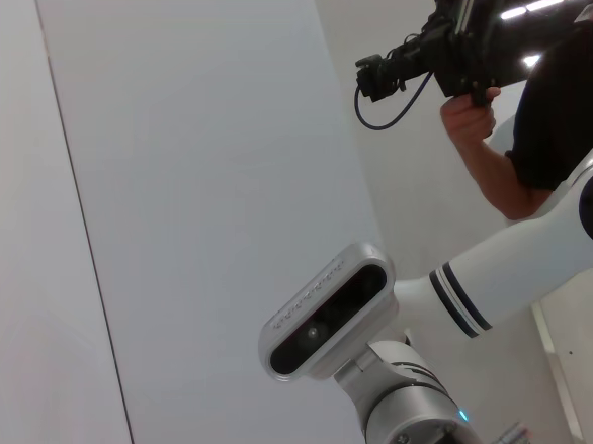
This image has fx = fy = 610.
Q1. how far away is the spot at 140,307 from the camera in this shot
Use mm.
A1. 755 mm

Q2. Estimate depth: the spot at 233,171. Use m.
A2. 0.791 m

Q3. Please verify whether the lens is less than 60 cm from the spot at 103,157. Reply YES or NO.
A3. NO

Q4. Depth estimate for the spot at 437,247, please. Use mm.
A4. 1601 mm

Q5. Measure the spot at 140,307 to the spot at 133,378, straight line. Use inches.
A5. 3.3 in

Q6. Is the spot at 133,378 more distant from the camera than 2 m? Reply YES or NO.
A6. NO

